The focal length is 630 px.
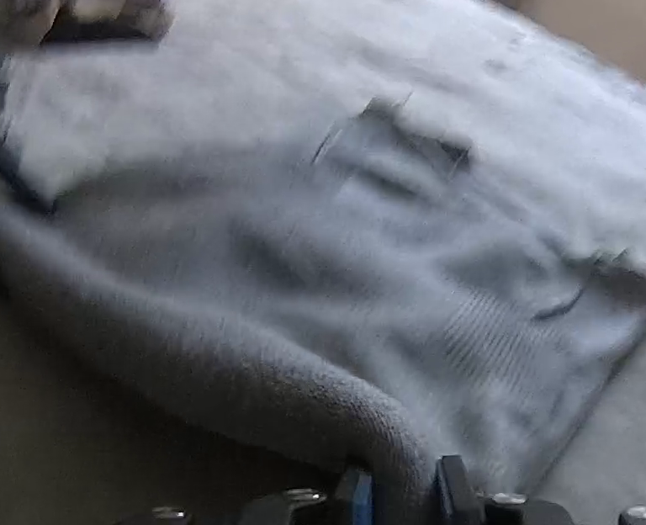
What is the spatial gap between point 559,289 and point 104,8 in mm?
431

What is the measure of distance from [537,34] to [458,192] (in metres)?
1.191

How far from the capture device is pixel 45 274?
0.658ft

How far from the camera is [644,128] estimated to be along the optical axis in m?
0.932

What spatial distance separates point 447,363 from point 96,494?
0.470 feet

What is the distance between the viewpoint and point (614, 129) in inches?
32.93

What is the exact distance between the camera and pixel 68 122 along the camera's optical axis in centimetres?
37.8

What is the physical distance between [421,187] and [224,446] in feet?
0.802

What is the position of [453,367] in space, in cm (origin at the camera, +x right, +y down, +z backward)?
(5.2, 4.2, -24.4)

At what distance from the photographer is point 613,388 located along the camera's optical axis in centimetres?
31.1

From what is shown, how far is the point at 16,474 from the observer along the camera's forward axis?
17.8 cm

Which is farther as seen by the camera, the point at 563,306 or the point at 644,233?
the point at 644,233

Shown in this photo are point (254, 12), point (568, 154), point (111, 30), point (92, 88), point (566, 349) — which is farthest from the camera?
point (254, 12)

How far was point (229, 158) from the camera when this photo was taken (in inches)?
13.14

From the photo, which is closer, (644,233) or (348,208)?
(348,208)

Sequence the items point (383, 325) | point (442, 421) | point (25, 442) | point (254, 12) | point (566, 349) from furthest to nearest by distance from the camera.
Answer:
point (254, 12) > point (566, 349) > point (383, 325) > point (442, 421) > point (25, 442)

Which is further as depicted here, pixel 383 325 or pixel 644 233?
pixel 644 233

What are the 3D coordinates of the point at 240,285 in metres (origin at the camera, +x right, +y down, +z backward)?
(-0.034, 0.009, -0.256)

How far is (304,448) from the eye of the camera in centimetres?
15.4

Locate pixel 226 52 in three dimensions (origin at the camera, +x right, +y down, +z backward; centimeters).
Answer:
(-9.5, -19.9, -56.9)

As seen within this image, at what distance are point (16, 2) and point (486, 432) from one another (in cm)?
46.2

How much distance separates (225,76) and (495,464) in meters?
0.410

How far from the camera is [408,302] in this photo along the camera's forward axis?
271mm
